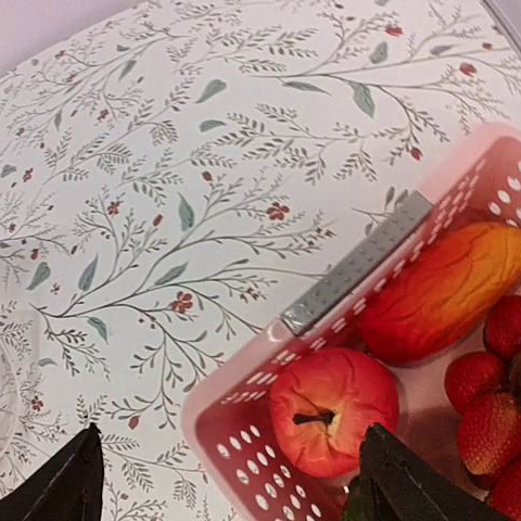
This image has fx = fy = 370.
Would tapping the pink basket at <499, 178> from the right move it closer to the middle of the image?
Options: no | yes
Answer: yes
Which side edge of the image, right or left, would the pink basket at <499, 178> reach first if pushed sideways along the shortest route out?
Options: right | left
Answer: right
